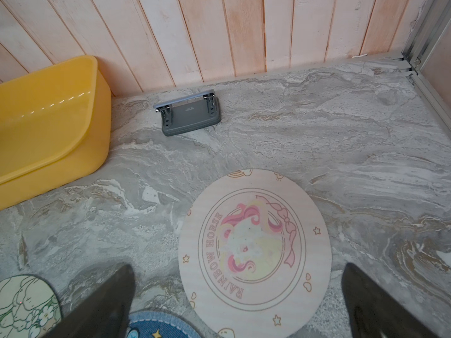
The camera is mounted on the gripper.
Prompt: Suppose the image is cut in two down the middle and only the right piece is saved. Is the part of the green flower coaster @ <13, 312> in the saved piece?
Response: no

Prompt: In a per-half count of items, which half's total, right or left, does the green flower coaster @ <13, 312> add to?
Response: left

